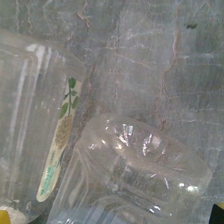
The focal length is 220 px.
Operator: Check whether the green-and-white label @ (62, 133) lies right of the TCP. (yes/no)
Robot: no
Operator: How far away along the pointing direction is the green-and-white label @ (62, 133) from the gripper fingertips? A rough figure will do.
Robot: 48 millimeters ahead.
